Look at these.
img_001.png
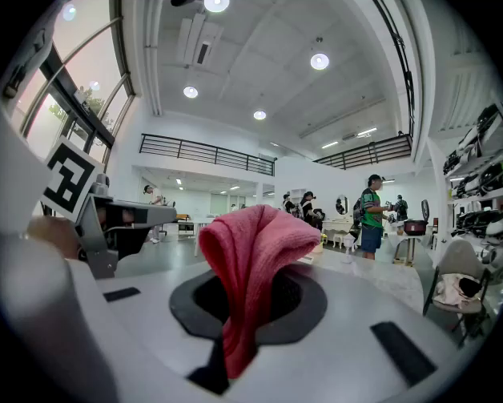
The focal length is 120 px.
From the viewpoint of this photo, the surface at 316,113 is 14.7 feet away.
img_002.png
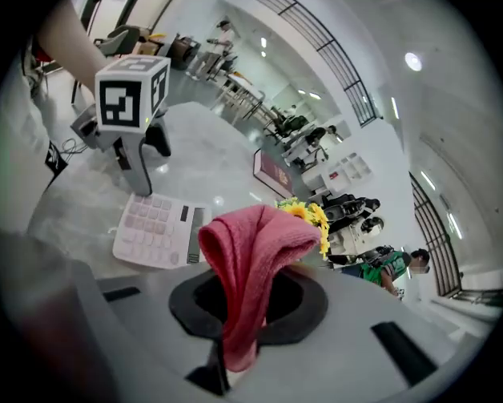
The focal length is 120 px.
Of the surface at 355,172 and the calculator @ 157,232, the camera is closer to the calculator @ 157,232.
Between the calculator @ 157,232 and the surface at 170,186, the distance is 0.3 feet.
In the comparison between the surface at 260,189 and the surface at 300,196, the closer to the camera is the surface at 260,189.
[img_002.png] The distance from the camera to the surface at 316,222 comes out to 1.0 feet.
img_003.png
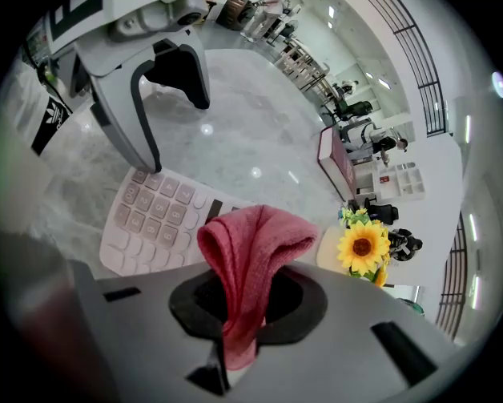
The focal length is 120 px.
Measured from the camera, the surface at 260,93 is 0.7 feet away.
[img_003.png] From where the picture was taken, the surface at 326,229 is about 0.9 feet away.
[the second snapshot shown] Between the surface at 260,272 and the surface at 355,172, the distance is 13.3 feet.
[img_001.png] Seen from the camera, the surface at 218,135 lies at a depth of 16.2 feet.
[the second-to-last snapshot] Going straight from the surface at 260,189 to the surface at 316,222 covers 0.8 feet.
